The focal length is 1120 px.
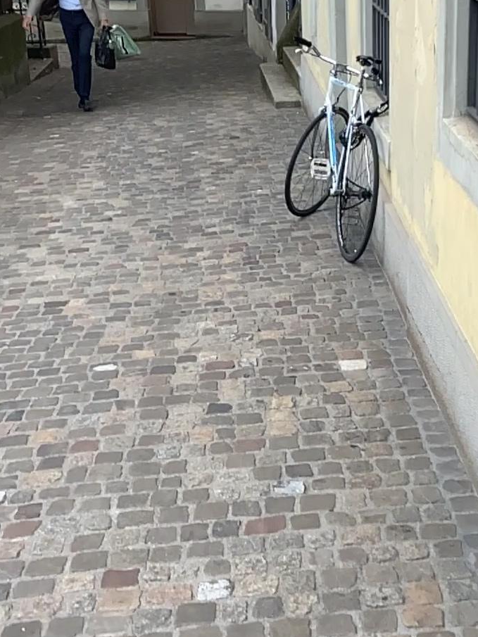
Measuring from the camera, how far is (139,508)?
3.24 metres

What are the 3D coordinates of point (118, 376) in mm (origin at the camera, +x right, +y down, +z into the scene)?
(-444, 214, 4213)

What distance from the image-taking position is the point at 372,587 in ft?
9.07

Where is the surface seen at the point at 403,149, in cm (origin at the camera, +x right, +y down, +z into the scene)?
(63, -65, 429)

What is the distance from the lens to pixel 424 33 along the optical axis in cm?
385

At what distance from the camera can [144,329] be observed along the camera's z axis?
4670 millimetres

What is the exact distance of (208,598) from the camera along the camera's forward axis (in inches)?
109

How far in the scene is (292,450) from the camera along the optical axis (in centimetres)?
351

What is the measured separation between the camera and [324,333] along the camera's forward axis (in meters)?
4.46

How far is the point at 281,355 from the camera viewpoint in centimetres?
428

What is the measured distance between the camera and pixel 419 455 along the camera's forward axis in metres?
3.42
